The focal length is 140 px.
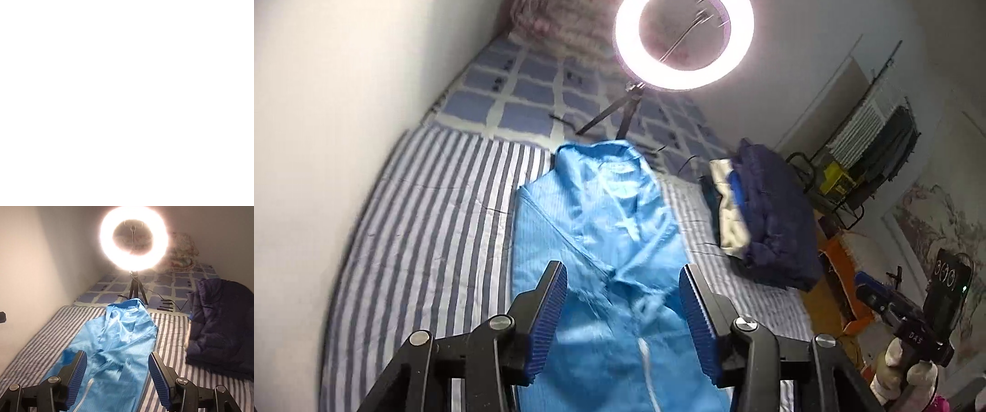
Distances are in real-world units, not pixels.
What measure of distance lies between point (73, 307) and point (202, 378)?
0.69 metres

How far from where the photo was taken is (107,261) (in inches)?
45.30

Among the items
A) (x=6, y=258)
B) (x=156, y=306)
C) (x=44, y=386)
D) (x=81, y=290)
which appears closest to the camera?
(x=44, y=386)

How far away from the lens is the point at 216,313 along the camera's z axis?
35.6 cm

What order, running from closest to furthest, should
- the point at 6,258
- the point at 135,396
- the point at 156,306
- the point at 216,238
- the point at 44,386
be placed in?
the point at 44,386 → the point at 135,396 → the point at 6,258 → the point at 156,306 → the point at 216,238

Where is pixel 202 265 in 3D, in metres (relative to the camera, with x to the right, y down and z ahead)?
(0.782, -0.449, 1.237)

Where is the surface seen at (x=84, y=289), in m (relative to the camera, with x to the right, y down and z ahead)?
(-0.294, -0.141, 0.945)

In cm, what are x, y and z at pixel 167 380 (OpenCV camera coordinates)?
(2.7, 4.5, 7.8)

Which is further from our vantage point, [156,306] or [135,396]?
[156,306]

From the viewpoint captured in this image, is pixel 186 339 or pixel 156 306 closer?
pixel 186 339

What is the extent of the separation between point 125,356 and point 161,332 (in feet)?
0.59

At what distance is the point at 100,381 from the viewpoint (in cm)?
36.1

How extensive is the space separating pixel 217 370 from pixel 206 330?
15.4cm

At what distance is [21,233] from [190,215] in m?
1.46

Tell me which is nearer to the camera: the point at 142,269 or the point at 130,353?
the point at 130,353

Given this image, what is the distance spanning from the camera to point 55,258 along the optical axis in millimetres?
669

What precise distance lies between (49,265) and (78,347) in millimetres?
471

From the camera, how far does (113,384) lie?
13.90 inches

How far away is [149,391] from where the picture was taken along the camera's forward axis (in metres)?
0.34

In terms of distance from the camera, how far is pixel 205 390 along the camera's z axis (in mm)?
67

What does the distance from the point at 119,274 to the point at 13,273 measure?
0.82 m

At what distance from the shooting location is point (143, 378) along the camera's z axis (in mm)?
359

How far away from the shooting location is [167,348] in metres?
0.46
